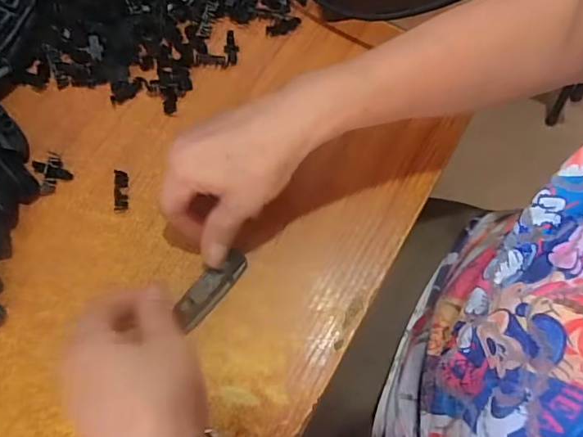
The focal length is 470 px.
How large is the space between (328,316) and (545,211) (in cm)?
16.6

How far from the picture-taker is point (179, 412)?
25.0 cm

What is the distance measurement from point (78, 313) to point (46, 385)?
5.5 cm

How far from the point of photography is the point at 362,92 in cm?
29.2

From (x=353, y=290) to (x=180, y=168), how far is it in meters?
0.160

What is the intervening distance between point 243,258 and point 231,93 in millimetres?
157

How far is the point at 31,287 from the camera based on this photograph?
14.57 inches

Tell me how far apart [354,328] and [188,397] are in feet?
0.466

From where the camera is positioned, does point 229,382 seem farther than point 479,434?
Yes

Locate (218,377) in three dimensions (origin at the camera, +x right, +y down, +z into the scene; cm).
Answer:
(-5.3, 11.5, 34.3)

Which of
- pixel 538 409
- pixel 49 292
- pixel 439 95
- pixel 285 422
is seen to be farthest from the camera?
pixel 49 292

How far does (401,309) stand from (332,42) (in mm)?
266

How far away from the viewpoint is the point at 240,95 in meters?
0.430

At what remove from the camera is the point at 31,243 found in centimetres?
38.2

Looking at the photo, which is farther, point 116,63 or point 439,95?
point 116,63

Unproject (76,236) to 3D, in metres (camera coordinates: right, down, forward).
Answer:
(-0.173, 0.015, 0.382)

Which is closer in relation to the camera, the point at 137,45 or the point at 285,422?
the point at 285,422

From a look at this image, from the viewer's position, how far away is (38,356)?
353mm

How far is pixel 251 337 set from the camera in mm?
356

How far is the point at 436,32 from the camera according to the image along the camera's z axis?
0.299 meters

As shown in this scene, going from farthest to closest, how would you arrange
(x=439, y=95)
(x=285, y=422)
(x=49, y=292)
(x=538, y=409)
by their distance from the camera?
(x=49, y=292)
(x=285, y=422)
(x=439, y=95)
(x=538, y=409)

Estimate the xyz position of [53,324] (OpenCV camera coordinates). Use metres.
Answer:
(-0.179, 0.080, 0.359)

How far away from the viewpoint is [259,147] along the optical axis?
29.2cm
